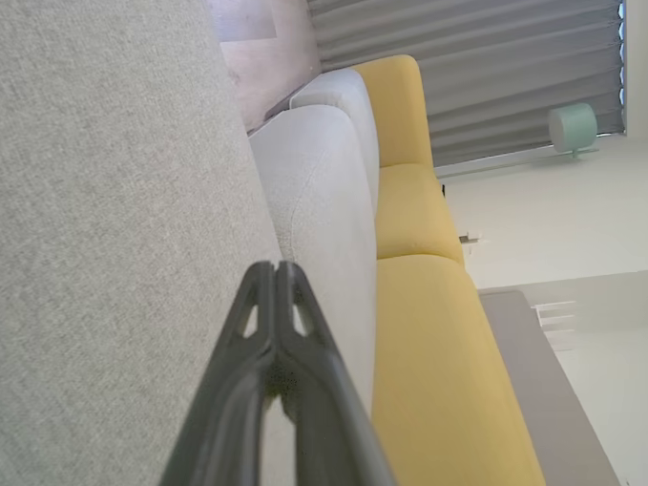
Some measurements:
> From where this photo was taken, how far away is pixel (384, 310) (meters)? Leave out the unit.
1.46
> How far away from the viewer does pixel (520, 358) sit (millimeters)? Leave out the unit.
1629
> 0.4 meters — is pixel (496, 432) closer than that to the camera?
No
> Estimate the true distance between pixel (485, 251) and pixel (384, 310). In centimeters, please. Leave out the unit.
108
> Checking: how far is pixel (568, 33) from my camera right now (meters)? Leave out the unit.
3.32
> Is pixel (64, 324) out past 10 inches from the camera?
No
